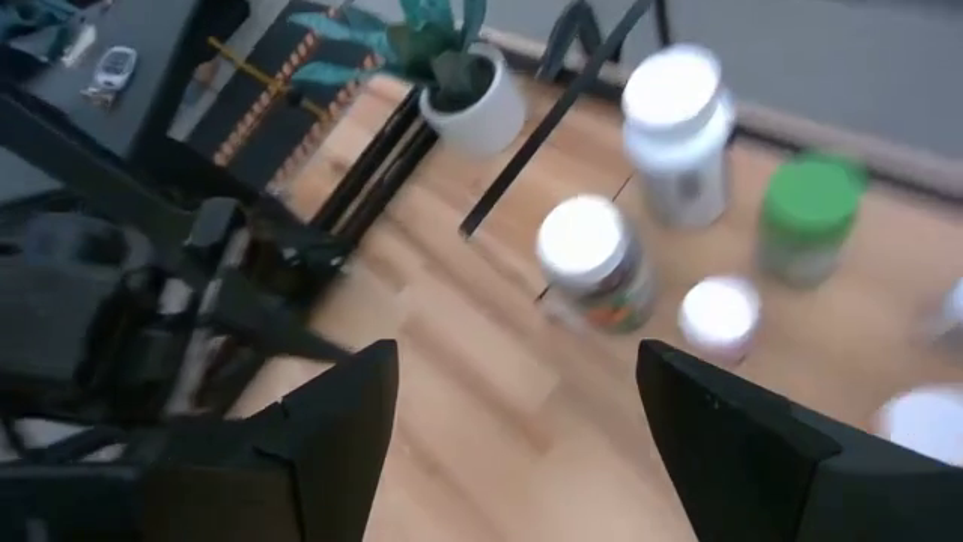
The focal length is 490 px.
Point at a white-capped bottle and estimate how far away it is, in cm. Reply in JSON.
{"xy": [677, 100], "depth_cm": 27.9}
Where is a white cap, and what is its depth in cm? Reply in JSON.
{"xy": [719, 301], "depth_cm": 27.7}
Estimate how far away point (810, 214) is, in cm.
25.7
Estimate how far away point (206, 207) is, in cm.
25.3
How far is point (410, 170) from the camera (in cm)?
61.1
